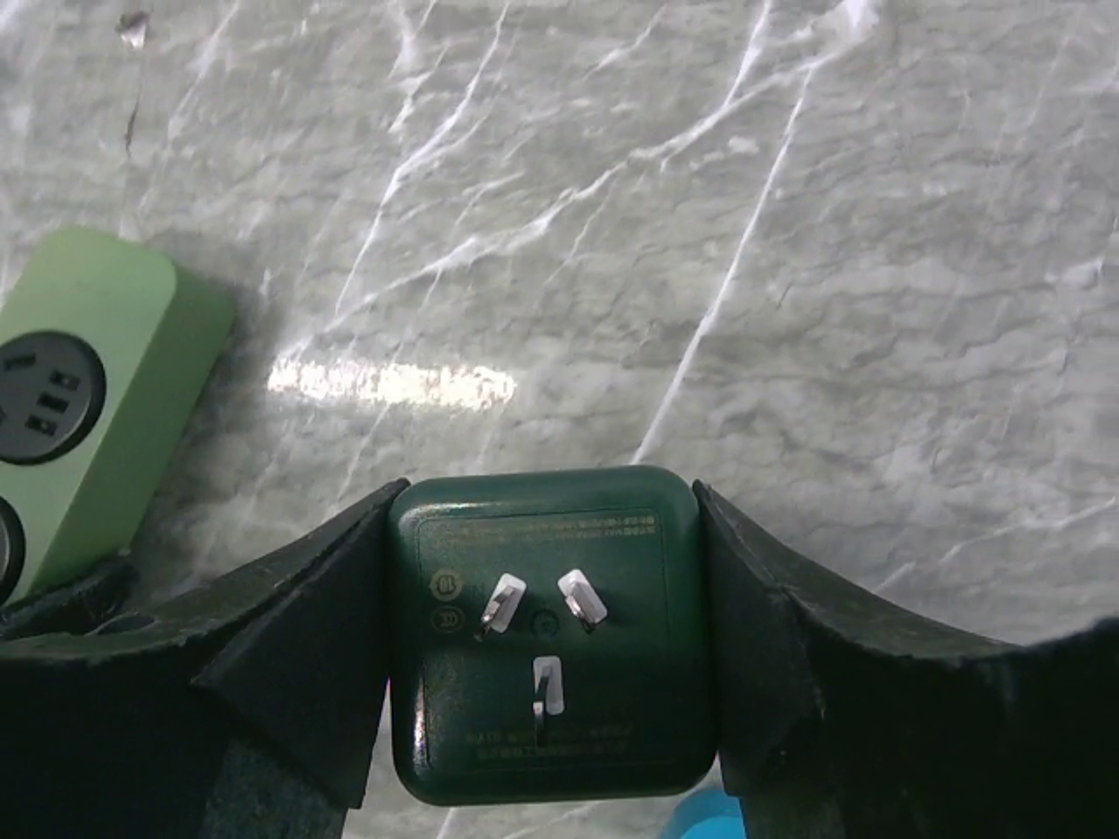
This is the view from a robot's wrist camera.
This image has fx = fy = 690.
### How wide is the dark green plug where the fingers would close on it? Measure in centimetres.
~5.5cm

